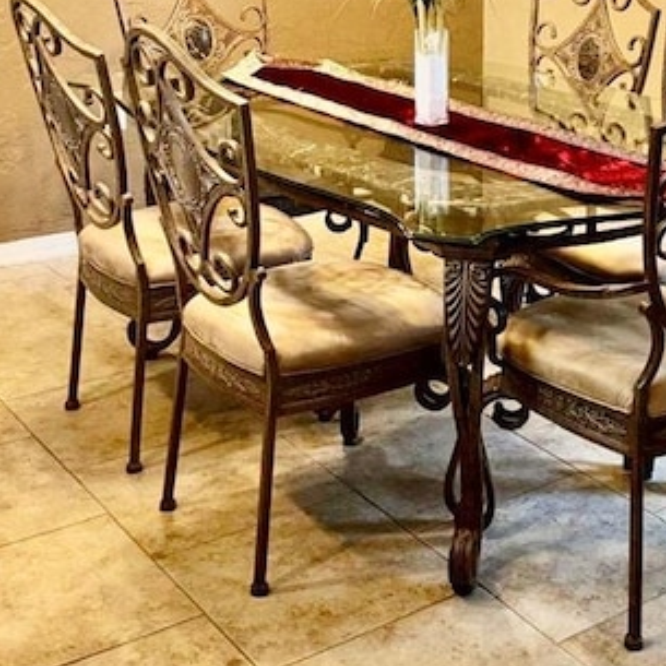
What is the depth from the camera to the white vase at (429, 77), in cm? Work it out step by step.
Edges: (432, 25), (431, 129)
Actual span parallel to the image plane ≈ 24.9 cm
Span in the image = sqrt((432 - 431)^2 + (129 - 25)^2) = 104 px
Focal length ≈ 1310 px
Depth = focal length * actual span / span in the image = 1310 * 24.9 / 104 = 313.6 cm
